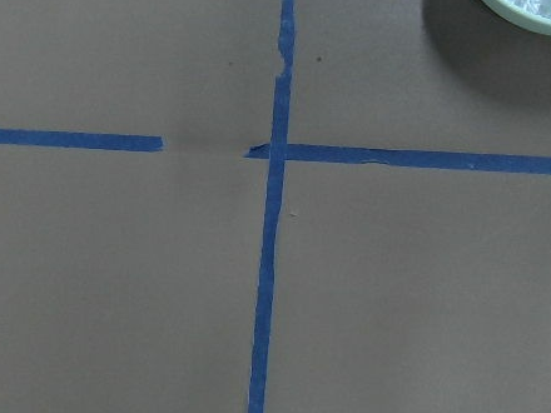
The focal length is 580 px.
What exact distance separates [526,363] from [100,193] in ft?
0.884

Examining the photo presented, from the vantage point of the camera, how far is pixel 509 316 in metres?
0.319

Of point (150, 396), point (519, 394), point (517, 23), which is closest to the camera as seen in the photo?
point (517, 23)

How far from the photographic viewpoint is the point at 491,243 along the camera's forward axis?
322 millimetres

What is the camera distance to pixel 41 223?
37.1 cm

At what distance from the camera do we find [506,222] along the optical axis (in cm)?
32.2

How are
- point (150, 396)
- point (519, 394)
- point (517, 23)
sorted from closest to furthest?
point (517, 23), point (519, 394), point (150, 396)

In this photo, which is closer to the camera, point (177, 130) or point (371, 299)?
point (371, 299)

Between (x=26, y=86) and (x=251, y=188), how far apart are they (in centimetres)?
16.1

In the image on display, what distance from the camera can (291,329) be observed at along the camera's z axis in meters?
0.340

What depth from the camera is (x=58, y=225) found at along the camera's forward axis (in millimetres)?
369

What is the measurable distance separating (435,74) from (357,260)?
0.389 feet

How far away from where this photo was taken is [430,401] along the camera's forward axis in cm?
32.4

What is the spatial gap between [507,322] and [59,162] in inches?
11.24

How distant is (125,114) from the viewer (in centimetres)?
36.5

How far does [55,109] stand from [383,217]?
21.6 centimetres

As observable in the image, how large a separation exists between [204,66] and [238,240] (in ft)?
0.358

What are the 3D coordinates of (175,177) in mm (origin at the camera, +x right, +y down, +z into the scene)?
(-60, -18, 357)

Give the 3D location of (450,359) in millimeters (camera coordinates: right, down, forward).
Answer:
(98, 86, 323)

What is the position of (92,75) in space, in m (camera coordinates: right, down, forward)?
(-0.115, -0.083, 0.370)

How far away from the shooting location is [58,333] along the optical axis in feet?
1.197

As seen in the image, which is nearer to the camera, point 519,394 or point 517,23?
point 517,23
